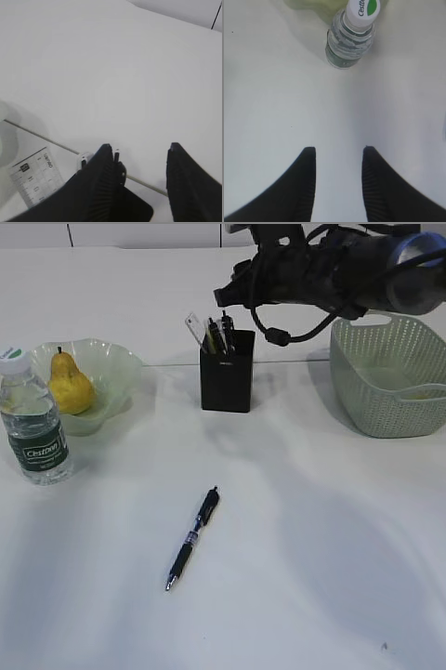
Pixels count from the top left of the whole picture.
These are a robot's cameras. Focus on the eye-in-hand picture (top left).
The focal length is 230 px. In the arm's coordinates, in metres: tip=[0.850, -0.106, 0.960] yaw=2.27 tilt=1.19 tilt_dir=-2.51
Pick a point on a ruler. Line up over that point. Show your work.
Ruler: pixel (36, 180)
Going straight down, the gripper lands at: (118, 213)
Gap right in the picture ~ -0.064 m
Gap up in the picture ~ 0.011 m
Picture right, in the arm's axes = (cos(yaw), sin(yaw)) = (cos(2.27), sin(2.27)) = (-0.644, 0.765)
Picture up, in the arm's axes = (-sin(yaw), cos(yaw)) = (-0.765, -0.644)
Move = gap right * picture right + gap up * picture up = -0.064 * (-0.644, 0.765) + 0.011 * (-0.765, -0.644) = (0.033, -0.056) m
New position = tip + move = (0.850, -0.106) + (0.033, -0.056) = (0.883, -0.162) m
Length of the move = sqrt(0.033**2 + (-0.056)**2) = 0.065 m
Already lined up (within 0.02 m)? 0.065 >= 0.02, so no
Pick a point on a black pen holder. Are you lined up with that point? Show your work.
Black pen holder: pixel (131, 208)
Going straight down, the gripper lands at: (118, 213)
Gap right in the picture ~ 0.011 m
Gap up in the picture ~ 0.002 m
Picture right, in the arm's axes = (cos(yaw), sin(yaw)) = (cos(2.27), sin(2.27)) = (-0.644, 0.765)
Picture up, in the arm's axes = (-sin(yaw), cos(yaw)) = (-0.765, -0.644)
Move = gap right * picture right + gap up * picture up = 0.011 * (-0.644, 0.765) + 0.002 * (-0.765, -0.644) = (-0.009, 0.007) m
New position = tip + move = (0.850, -0.106) + (-0.009, 0.007) = (0.841, -0.099) m
Length of the move = sqrt((-0.009)**2 + 0.007**2) = 0.011 m
Lined up (within 0.02 m)? 0.011 < 0.02, so yes
